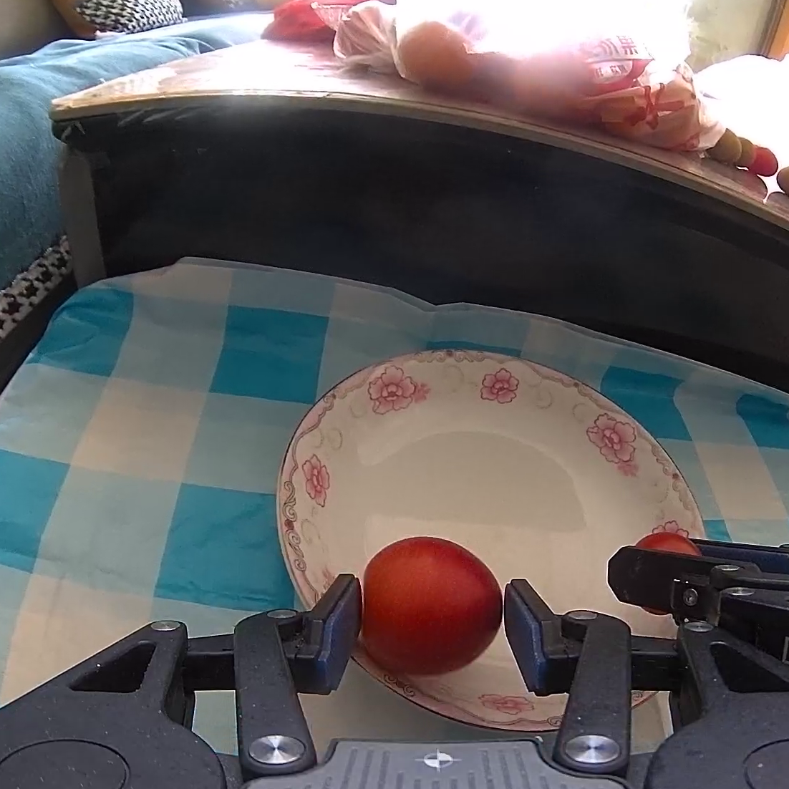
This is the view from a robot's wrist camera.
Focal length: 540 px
i need to know: does the large red fruit at x=432, y=602 go farther from the camera or closer to the camera when it's moved to the white plate at x=500, y=457? Format: JSON Answer: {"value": "farther"}
Is the gripper opening of 64 millimetres too narrow to fit around the large red fruit at x=432, y=602? Format: JSON Answer: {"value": false}
If the robot picked up the large red fruit at x=432, y=602 and carried it over to the white plate at x=500, y=457, would it move up or down in the image? Format: JSON Answer: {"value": "up"}
